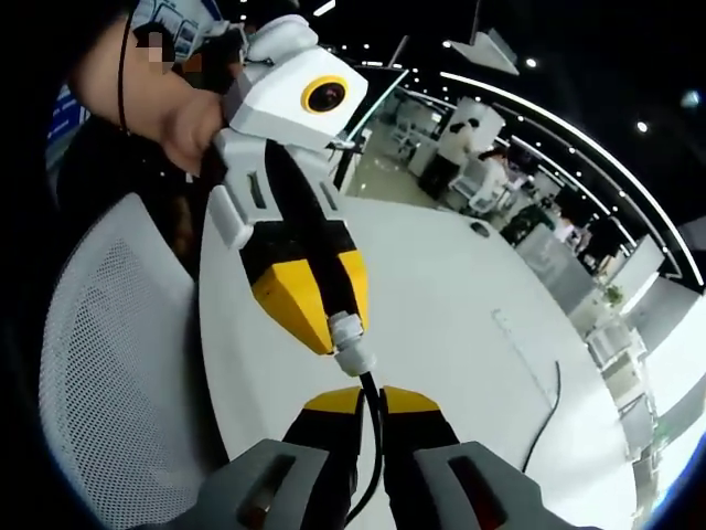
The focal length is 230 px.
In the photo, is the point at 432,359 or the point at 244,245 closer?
the point at 244,245

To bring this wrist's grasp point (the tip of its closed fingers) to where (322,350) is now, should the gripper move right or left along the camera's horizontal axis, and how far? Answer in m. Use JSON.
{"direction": "left", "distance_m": 0.024}

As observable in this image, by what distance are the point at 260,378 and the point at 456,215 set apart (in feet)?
3.009

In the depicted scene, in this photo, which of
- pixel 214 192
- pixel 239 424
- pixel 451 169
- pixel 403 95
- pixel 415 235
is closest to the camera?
pixel 214 192

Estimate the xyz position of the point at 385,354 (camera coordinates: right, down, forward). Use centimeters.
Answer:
(3.1, 11.5, 31.9)

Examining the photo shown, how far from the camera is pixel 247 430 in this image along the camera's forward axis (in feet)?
0.594

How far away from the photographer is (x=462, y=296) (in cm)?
49.9

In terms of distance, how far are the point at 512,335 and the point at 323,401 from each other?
551 mm

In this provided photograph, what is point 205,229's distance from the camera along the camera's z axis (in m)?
0.347

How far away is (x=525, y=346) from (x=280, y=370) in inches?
21.75

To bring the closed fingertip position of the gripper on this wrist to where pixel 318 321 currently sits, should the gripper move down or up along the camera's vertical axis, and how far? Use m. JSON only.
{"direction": "up", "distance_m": 0.040}

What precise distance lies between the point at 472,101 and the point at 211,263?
17.087ft

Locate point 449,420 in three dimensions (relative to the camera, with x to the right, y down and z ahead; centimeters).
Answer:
(12.3, 20.8, 27.0)

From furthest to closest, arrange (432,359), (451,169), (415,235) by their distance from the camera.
(451,169) > (415,235) > (432,359)

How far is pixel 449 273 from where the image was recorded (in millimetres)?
544

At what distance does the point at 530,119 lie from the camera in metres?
2.908

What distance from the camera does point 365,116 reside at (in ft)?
1.514

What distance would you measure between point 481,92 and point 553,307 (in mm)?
4996

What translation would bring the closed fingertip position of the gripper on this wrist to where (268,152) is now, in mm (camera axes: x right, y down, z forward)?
(-65, -140, 2)

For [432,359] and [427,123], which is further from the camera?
[427,123]

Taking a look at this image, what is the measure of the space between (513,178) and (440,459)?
394.9 cm

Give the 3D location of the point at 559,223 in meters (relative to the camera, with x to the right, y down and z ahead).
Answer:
(2.183, -0.563, 1.867)

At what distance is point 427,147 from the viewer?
3.515m

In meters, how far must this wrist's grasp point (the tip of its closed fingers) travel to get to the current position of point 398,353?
0.215

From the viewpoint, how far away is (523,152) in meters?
2.661

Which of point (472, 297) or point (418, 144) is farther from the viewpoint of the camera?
point (418, 144)

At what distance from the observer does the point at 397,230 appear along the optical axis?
59.7 cm
